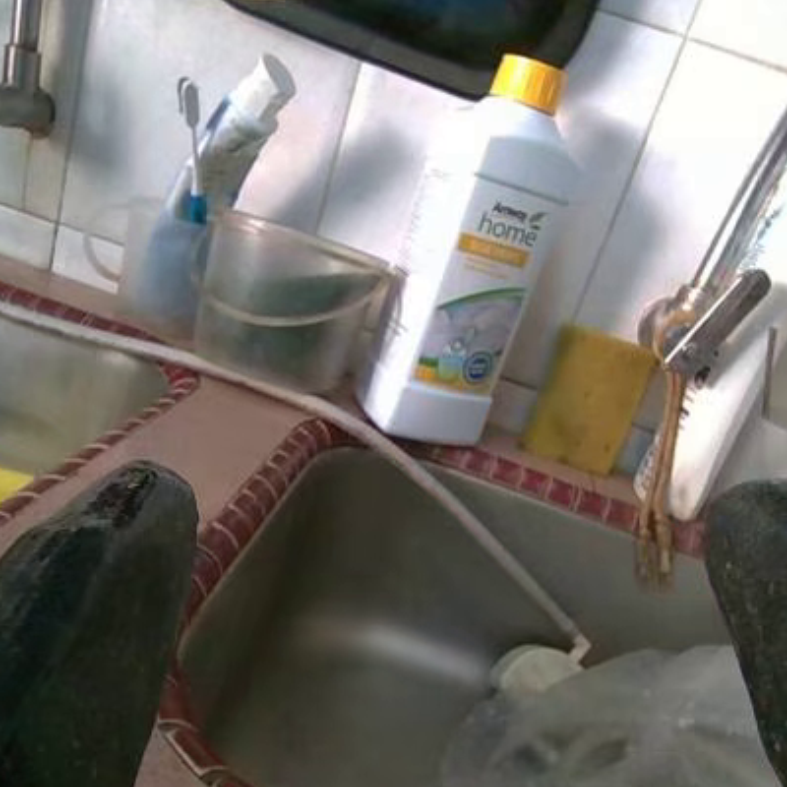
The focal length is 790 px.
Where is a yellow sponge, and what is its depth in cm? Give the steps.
Pixel: (601, 374)
Opposite edges: (566, 463), (612, 337)
Size in the image = √((612 − 566)² + (463 − 337)²) = 134 px
Physical size ≈ 9.0 cm
Depth = focal length × physical size ÷ size in the image = 790 × 9.0 ÷ 134 = 53.1 cm
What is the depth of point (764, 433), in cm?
49.1
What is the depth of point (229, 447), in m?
0.405
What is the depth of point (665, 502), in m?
0.509
